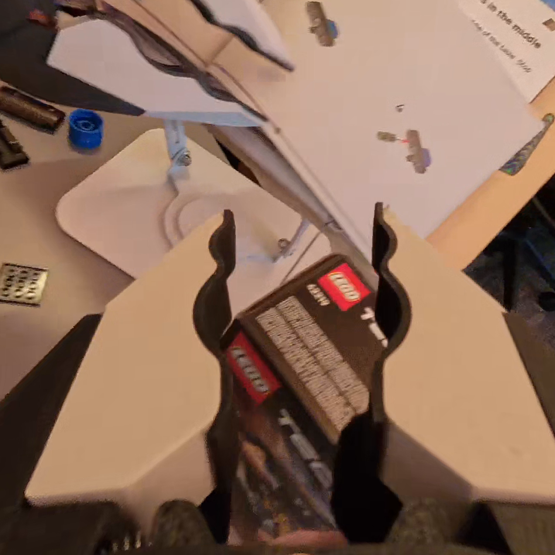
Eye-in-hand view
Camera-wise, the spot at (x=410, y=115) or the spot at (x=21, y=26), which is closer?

The spot at (x=21, y=26) is nearer the lens.

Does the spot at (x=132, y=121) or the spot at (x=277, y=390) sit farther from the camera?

The spot at (x=132, y=121) lies farther out.

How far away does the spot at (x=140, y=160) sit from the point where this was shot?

Close to 470 millimetres.

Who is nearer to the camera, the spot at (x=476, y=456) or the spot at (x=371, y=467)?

The spot at (x=476, y=456) is closer to the camera.

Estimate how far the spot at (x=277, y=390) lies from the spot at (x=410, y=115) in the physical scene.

That's roughly 165 millimetres.

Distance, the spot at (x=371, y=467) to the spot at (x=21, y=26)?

Roughly 212 millimetres in a straight line.

